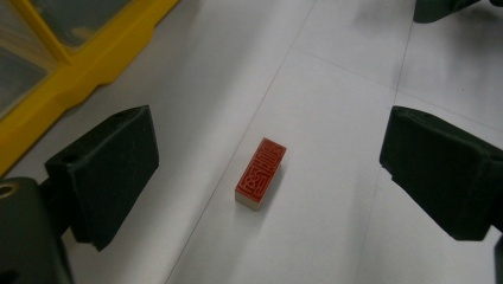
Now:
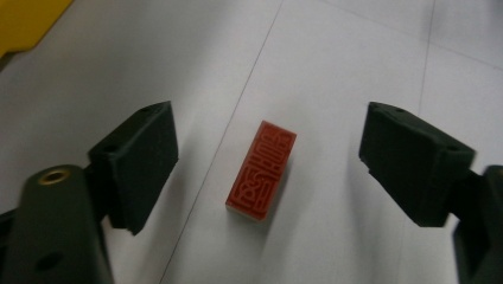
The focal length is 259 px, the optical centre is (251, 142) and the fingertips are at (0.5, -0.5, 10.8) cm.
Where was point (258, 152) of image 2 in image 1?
[259, 157]
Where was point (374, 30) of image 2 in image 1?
[354, 79]
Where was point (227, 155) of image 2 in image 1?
[238, 162]
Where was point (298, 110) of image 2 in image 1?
[291, 134]
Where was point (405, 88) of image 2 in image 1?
[376, 123]
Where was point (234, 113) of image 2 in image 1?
[245, 133]
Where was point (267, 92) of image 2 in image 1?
[269, 120]
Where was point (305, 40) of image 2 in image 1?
[301, 85]
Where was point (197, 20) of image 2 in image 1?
[224, 67]
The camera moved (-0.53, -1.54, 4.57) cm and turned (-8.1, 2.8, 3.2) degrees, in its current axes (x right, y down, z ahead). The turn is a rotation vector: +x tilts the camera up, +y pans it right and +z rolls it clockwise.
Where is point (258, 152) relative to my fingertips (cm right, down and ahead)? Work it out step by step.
Match in image 1: (259, 157)
Lens distortion: small
With the camera's turn undone = (259, 157) rotated by (8.1, -2.8, -3.2) degrees = (246, 120)
Shift in y = 120 - 152 = -32 px
Pixels from centre = 120 - 142 = -22 px
Depth = (focal length * move down - pixels from centre * move ahead) / shift = (259 * (-1.54) - (-22) * 4.57) / (-32) = (-398.86 - (-100.54)) / (-32) = -298.32 / (-32) = 9.3 cm
Right of the camera = (x - centre x) * depth / focal length = (258 - 251) * 9.3 / 259 = 0.3 cm
Down from the camera = (y - centre y) * depth / focal length = (152 - 142) * 9.3 / 259 = 0.4 cm
Offset = (right, down, depth) - fingertips = (0.3, 0.4, 9.3) - (0.5, -0.5, 10.8) = (-0.2, 0.9, -1.5) cm
Would the fingertips close on that exact spot? yes
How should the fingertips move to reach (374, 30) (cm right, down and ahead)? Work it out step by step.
Match in image 1: (354, 79)
Lens distortion: small
With the camera's turn undone = (354, 79) rotated by (8.1, -2.8, -3.2) degrees = (339, 35)
Shift in x = 339 - 374 = -35 px
Pixels from centre = 339 - 251 = 88 px
Depth = (focal length * move right - pixels from centre * move ahead) / shift = (259 * (-0.53) - 88 * 4.57) / (-35) = (-137.27 - 402.16) / (-35) = -539.43 / (-35) = 15.4 cm
Right of the camera: about 7.4 cm
Down from the camera: about -6.8 cm
Offset = (right, down, depth) - fingertips = (7.4, -6.8, 15.4) - (0.5, -0.5, 10.8) = (6.9, -6.3, 4.6) cm
Would the fingertips close on that exact spot? no
